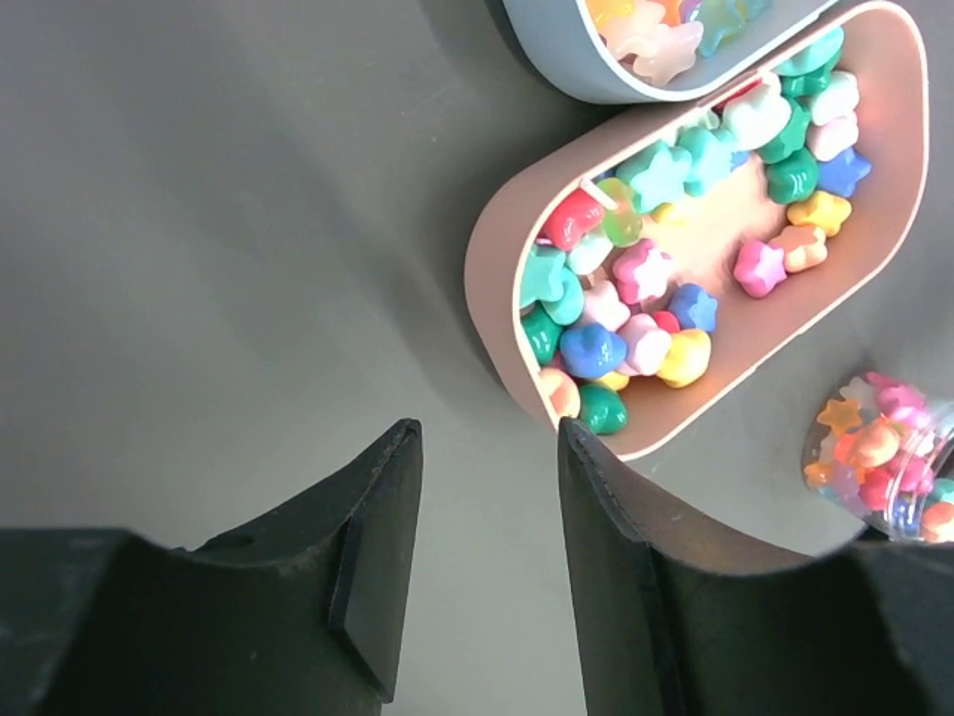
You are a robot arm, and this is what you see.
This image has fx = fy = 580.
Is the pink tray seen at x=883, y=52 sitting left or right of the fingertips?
Right
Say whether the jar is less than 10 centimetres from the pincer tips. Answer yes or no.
No
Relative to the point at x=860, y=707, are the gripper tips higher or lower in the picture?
Higher
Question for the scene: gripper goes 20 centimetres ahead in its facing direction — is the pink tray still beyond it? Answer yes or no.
No
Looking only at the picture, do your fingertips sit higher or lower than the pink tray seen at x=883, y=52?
Lower
